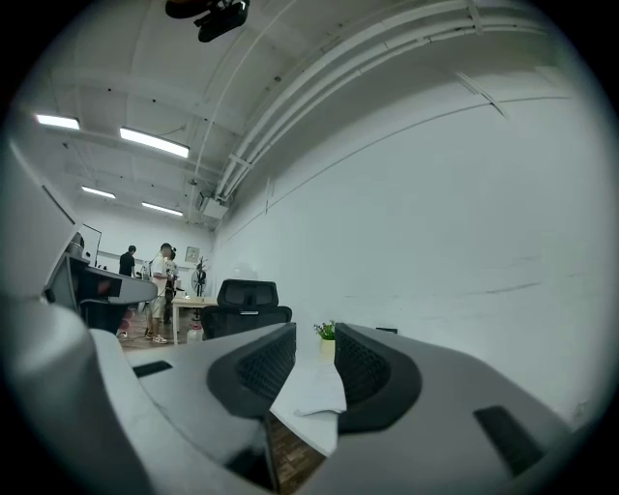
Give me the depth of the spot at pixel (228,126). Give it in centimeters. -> 197.1 cm
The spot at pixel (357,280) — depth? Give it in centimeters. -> 84.3 cm
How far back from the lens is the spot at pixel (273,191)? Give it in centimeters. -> 202.2 cm
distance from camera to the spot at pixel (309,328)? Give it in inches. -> 40.4 in
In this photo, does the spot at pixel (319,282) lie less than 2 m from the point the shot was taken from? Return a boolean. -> True
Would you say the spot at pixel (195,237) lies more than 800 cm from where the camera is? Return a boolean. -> False
